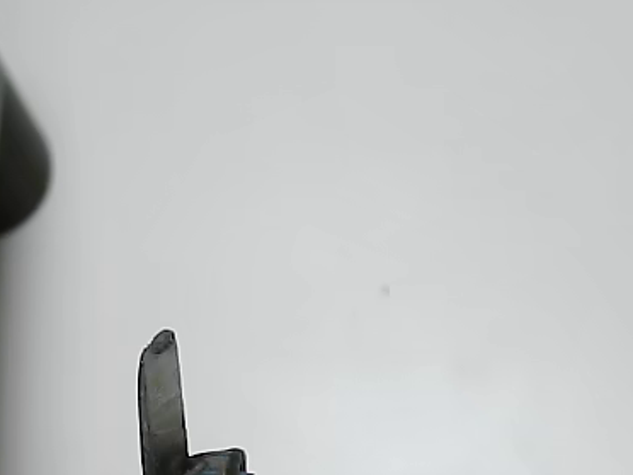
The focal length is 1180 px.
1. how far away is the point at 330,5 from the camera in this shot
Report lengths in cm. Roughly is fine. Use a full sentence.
The point at 330,5 has a depth from the camera of 34 cm.
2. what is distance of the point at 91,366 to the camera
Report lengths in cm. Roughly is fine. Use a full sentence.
The z-distance from the camera to the point at 91,366 is 30 cm.
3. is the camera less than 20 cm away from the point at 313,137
No.
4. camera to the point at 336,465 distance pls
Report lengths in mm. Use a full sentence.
The range from the camera to the point at 336,465 is 282 mm.
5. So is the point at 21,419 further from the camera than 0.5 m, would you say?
No.
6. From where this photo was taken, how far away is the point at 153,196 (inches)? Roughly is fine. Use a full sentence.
The point at 153,196 is at a depth of 13 in.
